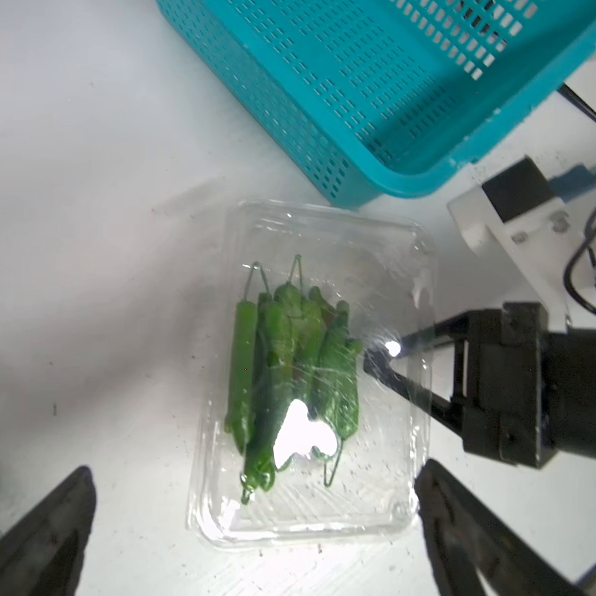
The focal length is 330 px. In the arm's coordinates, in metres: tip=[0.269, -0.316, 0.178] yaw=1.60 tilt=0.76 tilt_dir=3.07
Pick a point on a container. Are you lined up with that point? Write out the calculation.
Container: at (332, 512)
Where the gripper would land, going straight down: (232, 437)
Gap right in the picture ≈ 0.076 m
Gap up in the picture ≈ -0.054 m
Picture right, in the arm's axes = (cos(yaw), sin(yaw)) = (cos(1.60), sin(1.60)) = (-0.029, 1.000)
Picture up, in the arm's axes = (-sin(yaw), cos(yaw)) = (-1.000, -0.029)
Move = gap right · picture right + gap up · picture up = 0.076 · (-0.029, 1.000) + (-0.054) · (-1.000, -0.029) = (0.052, 0.078) m
Goal = tip + move = (0.269, -0.316) + (0.052, 0.078) = (0.321, -0.238) m
Distance to move = √(0.052² + 0.078²) = 0.094 m
Lined up (within 0.02 m)? 0.094 ≥ 0.02, so no
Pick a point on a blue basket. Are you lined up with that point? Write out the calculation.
Blue basket: at (385, 90)
Where the gripper would land, going straight down: (232, 437)
Gap right in the picture ≈ 0.152 m
Gap up in the picture ≈ 0.299 m
Picture right, in the arm's axes = (cos(yaw), sin(yaw)) = (cos(1.60), sin(1.60)) = (-0.029, 1.000)
Picture up, in the arm's axes = (-sin(yaw), cos(yaw)) = (-1.000, -0.029)
Move = gap right · picture right + gap up · picture up = 0.152 · (-0.029, 1.000) + 0.299 · (-1.000, -0.029) = (-0.303, 0.143) m
Goal = tip + move = (0.269, -0.316) + (-0.303, 0.143) = (-0.034, -0.173) m
Distance to move = √((-0.303)² + 0.143²) = 0.335 m
Lined up (within 0.02 m)? 0.335 ≥ 0.02, so no
